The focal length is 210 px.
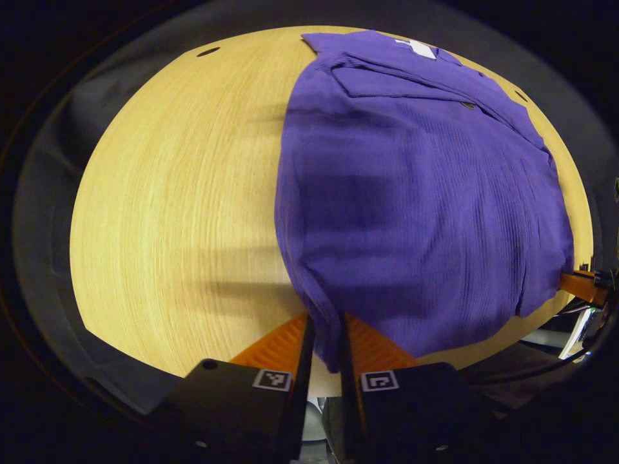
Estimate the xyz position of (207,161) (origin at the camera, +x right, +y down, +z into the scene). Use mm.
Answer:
(-102, -79, 176)

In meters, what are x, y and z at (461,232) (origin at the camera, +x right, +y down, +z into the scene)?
(0.124, 0.000, 0.137)

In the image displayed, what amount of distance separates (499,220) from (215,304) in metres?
0.271

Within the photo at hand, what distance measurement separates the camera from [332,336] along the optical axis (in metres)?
0.123

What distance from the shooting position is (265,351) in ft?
0.275

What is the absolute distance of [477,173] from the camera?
143 mm

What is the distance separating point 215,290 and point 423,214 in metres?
0.186

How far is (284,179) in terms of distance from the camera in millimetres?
163

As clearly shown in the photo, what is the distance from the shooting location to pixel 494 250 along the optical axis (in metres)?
0.126

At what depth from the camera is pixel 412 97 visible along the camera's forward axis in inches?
6.56

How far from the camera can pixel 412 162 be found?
0.496 feet

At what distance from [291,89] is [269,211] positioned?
171 millimetres

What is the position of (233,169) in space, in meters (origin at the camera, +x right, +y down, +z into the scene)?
(-0.070, -0.065, 0.172)

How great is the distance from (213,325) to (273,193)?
0.145 meters

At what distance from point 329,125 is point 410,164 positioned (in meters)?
0.084

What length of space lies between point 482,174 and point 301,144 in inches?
7.07

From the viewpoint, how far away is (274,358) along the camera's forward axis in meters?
0.078

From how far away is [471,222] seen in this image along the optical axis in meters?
0.136
